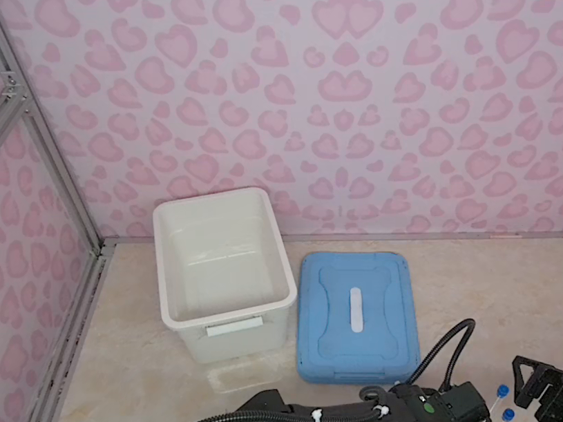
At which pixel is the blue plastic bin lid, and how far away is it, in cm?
(355, 310), 107.9 cm
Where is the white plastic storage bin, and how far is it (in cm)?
(224, 279), 115.8 cm
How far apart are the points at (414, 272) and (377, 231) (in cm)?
15.5
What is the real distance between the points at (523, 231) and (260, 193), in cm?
65.2
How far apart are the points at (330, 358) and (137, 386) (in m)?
0.374
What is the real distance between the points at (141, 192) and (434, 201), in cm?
66.3
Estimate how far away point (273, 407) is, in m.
0.529
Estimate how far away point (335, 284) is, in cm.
113.1
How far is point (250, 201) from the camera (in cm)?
108.3
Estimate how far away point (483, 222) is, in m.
1.240
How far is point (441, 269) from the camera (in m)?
1.175
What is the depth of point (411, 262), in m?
1.184
